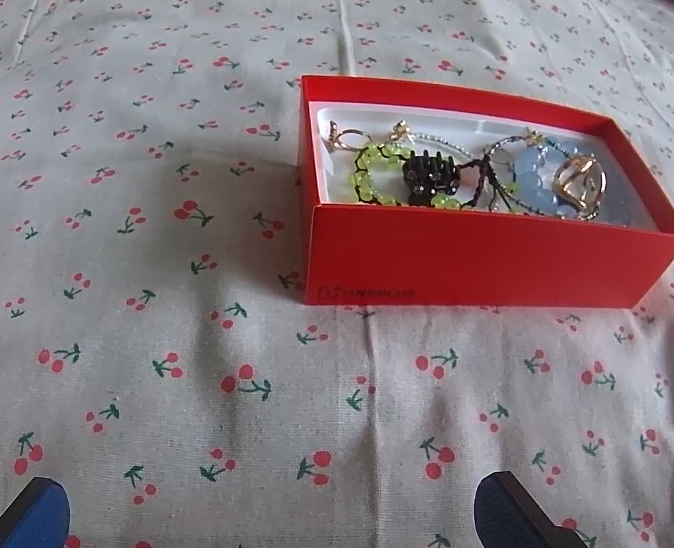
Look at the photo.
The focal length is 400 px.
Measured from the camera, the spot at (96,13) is 35.9 cm away.
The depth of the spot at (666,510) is 15.2 cm.
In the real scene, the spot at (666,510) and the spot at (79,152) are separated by 35.7 cm, point to point.
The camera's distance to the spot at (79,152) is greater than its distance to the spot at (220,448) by 8.9 cm.
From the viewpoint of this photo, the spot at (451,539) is 14.7 cm away.
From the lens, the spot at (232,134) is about 26.3 cm away.
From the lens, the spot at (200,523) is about 14.2 cm away.
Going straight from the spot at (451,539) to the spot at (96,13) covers 48.0 cm.
